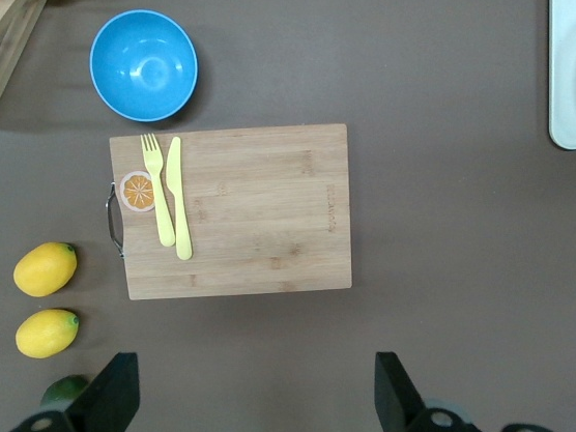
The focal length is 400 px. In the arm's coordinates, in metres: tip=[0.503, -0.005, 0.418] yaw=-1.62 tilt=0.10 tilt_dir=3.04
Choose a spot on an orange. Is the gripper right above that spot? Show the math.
Orange: pixel (136, 189)
Where the gripper would land: (277, 198)
Error right in the picture: about -0.197 m
Error up in the picture: about 0.017 m
Picture right, in the arm's axes = (cos(yaw), sin(yaw)) = (cos(-1.62), sin(-1.62)) = (-0.049, -0.999)
Picture up, in the arm's axes = (-sin(yaw), cos(yaw)) = (0.999, -0.049)
Move = error right * picture right + error up * picture up = -0.197 * (-0.049, -0.999) + 0.017 * (0.999, -0.049) = (0.027, 0.196) m
Target = tip + move = (0.503, -0.005) + (0.027, 0.196) = (0.530, 0.191) m
Length of the move = sqrt(0.027^2 + 0.196^2) = 0.198 m
Lined up (within 0.02 m)? 0.198 >= 0.02, so no
